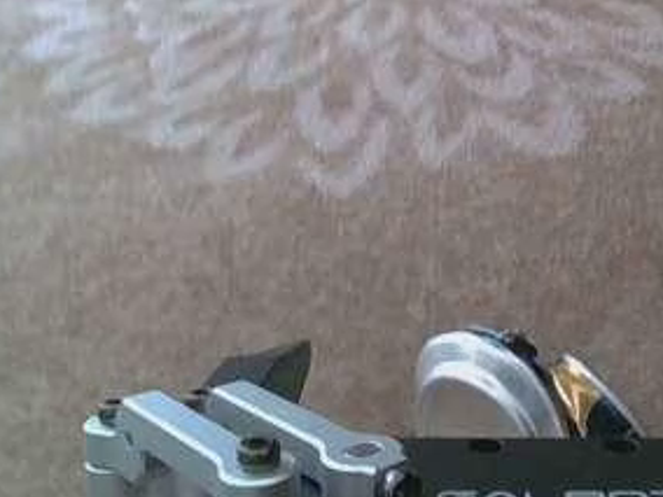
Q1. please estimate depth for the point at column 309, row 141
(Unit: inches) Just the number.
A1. 17.2

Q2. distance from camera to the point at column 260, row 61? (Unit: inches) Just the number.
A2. 19.5

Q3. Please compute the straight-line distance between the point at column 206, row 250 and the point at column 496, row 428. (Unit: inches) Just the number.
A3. 7.3

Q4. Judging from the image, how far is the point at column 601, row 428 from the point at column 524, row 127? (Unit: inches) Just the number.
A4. 8.0

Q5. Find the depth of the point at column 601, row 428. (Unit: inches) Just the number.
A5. 9.5

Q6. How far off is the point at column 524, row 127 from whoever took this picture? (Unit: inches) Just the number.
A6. 16.4

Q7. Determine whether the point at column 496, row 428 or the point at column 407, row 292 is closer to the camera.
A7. point at column 496, row 428

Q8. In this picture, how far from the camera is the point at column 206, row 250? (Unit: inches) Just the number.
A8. 15.6

